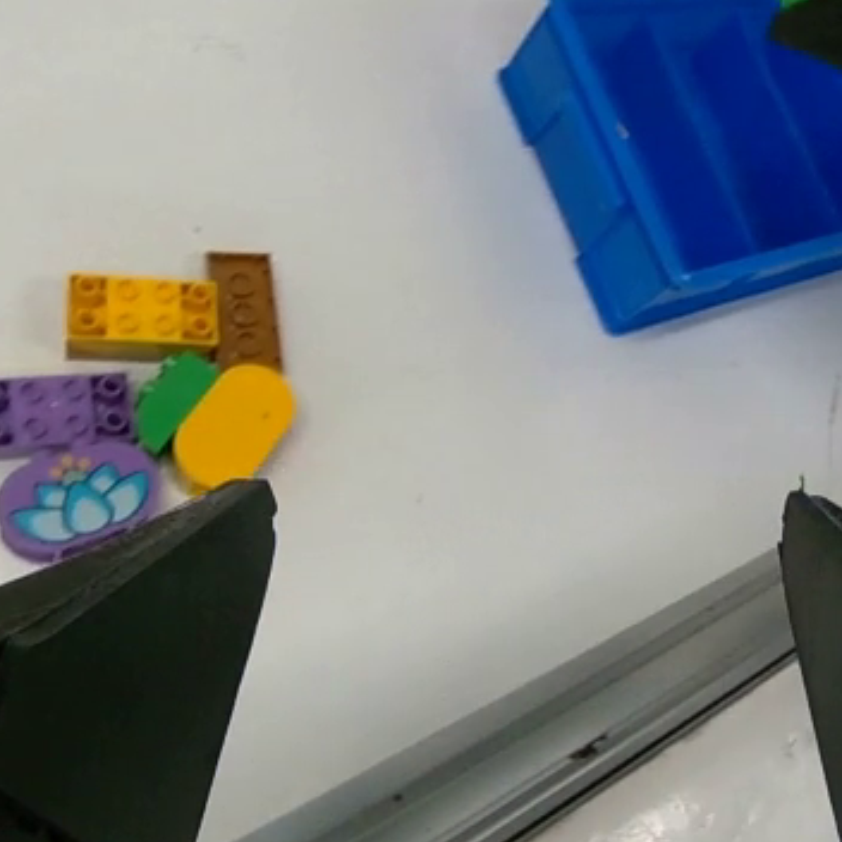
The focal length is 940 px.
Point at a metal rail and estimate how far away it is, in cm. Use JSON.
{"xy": [584, 709], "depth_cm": 50.4}
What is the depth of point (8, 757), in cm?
8.0
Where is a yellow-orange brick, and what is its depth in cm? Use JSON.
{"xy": [142, 316], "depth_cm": 42.2}
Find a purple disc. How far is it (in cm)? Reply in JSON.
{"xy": [77, 503], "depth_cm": 38.4}
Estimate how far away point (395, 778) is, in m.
0.442
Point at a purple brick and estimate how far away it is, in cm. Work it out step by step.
Position in the image: (49, 412)
Edge pixels: (50, 377), (54, 451)
Apparent size = sqrt((54 - 50)^2 + (451 - 377)^2) = 74 px
True size ≈ 3.3 cm
Depth = focal length * true size / apparent size = 940 * 3.3 / 74 = 41.9 cm
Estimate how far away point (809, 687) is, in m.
0.132
